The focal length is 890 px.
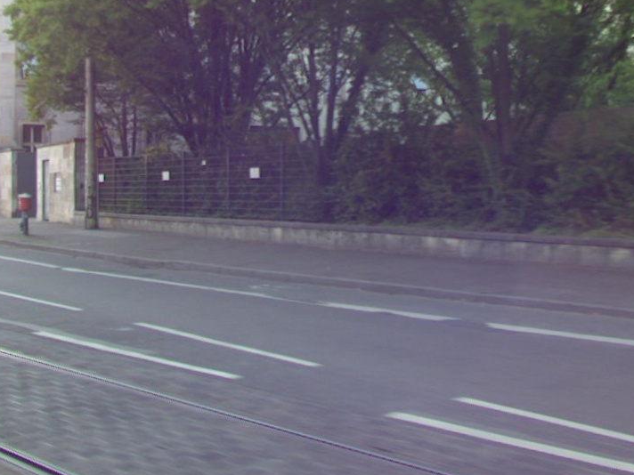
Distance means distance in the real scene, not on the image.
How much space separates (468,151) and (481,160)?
351 cm

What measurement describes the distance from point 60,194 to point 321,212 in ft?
53.1

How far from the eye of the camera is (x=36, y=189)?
40.7 meters

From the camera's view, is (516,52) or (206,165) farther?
(206,165)

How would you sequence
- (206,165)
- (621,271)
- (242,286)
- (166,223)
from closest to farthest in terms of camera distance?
(621,271) < (242,286) < (206,165) < (166,223)

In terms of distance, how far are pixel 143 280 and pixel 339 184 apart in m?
5.99

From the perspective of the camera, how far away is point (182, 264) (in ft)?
62.9

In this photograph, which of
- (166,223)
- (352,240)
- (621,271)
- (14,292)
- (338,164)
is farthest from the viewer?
(166,223)

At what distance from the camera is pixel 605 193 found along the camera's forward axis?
52.7 ft

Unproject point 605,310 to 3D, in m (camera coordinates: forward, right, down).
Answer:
(11.76, 3.68, 0.90)

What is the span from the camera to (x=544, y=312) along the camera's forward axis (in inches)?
475

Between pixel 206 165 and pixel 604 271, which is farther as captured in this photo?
pixel 206 165

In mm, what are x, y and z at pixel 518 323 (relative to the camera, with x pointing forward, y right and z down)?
(11264, 2472, 1012)

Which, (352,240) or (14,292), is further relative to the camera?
(352,240)

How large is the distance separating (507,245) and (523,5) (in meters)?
4.75

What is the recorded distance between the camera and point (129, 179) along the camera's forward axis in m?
31.9

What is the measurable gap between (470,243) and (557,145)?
2393 mm

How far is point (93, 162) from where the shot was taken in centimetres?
2872

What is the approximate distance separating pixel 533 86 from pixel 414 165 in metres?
3.35

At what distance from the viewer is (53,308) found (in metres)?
11.6

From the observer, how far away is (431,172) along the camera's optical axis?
2264 cm

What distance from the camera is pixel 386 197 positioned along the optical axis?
65.0 feet

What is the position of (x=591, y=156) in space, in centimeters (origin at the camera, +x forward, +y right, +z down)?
(1611, 487, -144)
